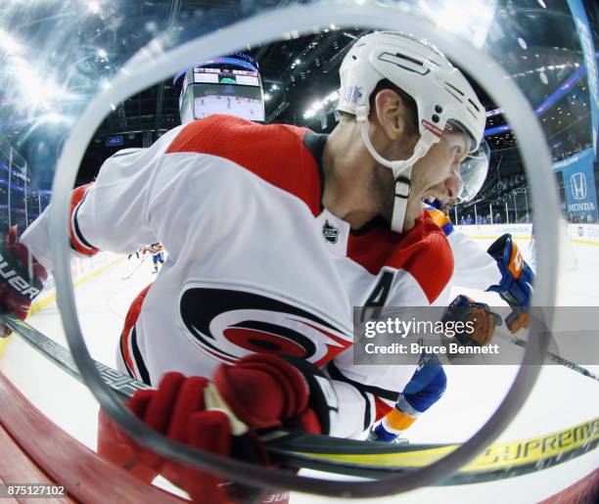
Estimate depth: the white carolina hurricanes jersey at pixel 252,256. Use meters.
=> around 0.662 m
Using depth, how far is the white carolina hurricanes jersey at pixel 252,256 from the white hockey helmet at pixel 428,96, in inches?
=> around 13.8 in
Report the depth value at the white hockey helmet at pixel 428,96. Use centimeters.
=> around 59.3 cm
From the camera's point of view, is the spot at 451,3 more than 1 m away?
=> nope
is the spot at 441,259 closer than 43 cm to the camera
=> nope
